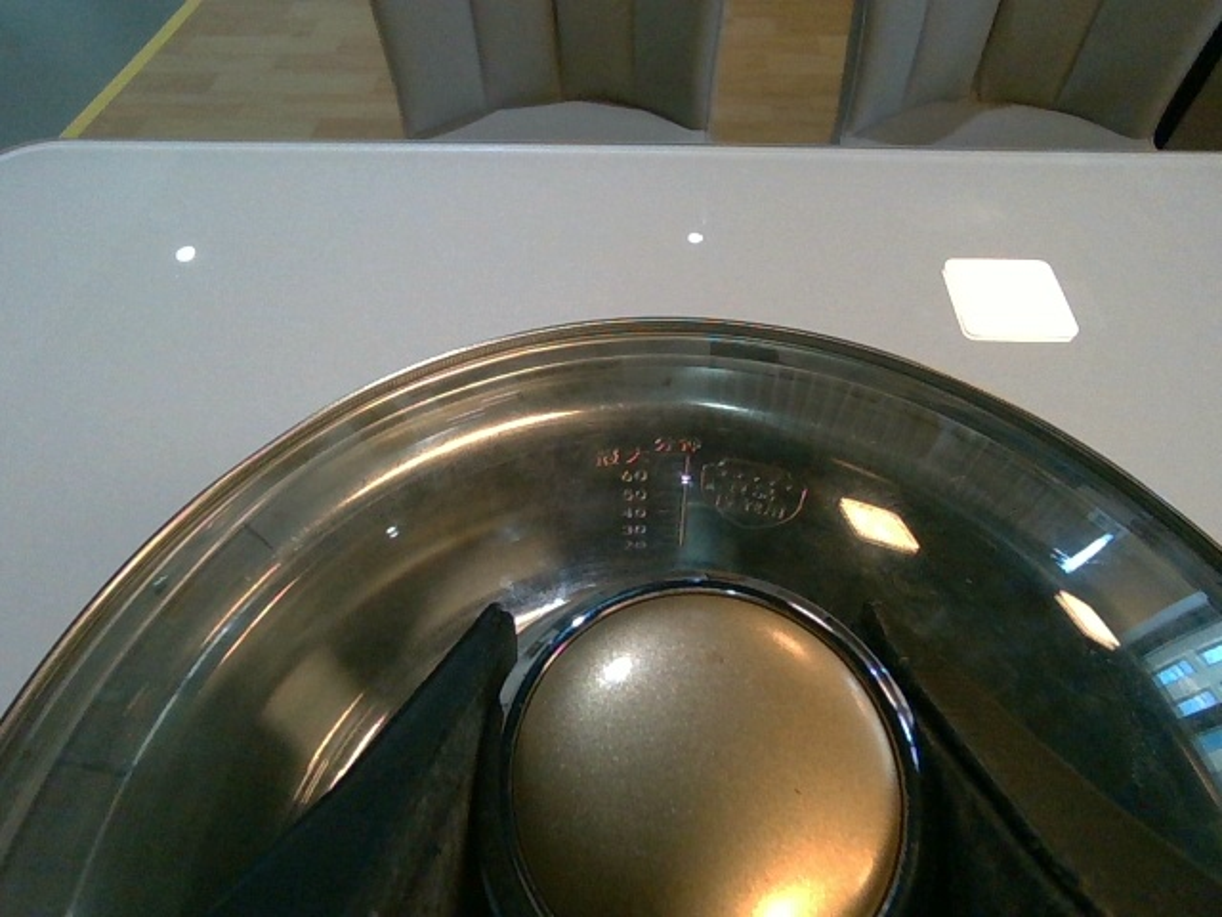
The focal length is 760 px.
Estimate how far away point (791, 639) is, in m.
0.08
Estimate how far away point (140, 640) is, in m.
0.15
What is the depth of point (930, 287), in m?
0.43
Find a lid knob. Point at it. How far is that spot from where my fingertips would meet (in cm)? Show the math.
Where the fingertips would meet: at (675, 629), depth ≈ 10.2 cm
Lid knob: at (699, 765), depth ≈ 7.6 cm
Ahead = object depth - fingertip depth = 7.6 - 10.2 = -2.6 cm
Right of the fingertips ≈ 0.0 cm
Down from the fingertips ≈ 0.8 cm
Straight-line distance = √(ahead² + right² + down²) = √((-2.6)² + 0.0² + 0.8²) = 2.7 cm
